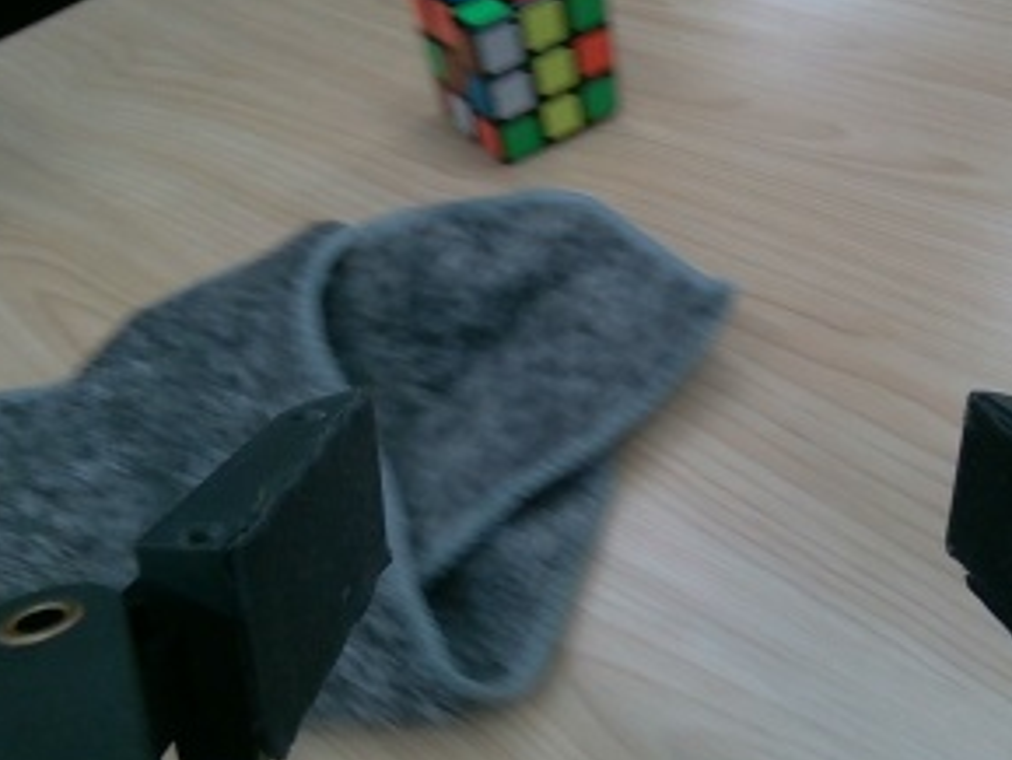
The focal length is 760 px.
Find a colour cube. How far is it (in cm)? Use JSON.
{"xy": [516, 29], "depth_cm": 26.6}
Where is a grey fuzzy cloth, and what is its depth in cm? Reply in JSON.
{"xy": [516, 323], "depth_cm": 21.9}
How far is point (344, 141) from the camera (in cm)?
31.9
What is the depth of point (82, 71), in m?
0.377
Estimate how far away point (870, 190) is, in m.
0.272
